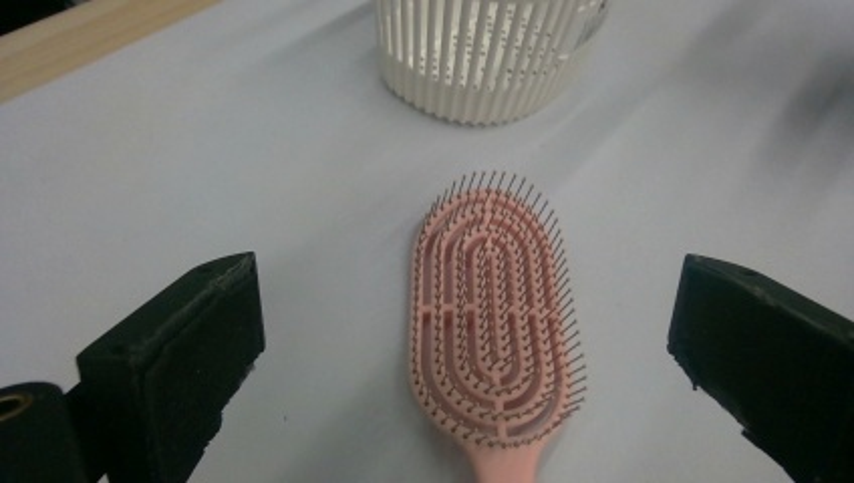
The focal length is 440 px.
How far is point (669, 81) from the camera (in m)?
0.305
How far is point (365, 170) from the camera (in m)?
0.247
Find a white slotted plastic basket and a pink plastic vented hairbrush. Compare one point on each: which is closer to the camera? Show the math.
White slotted plastic basket: at (482, 57), depth ≈ 22.1 cm
Pink plastic vented hairbrush: at (496, 365), depth ≈ 18.2 cm
Depths: 18.2 < 22.1
Closer to the camera: pink plastic vented hairbrush
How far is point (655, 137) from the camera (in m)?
0.276
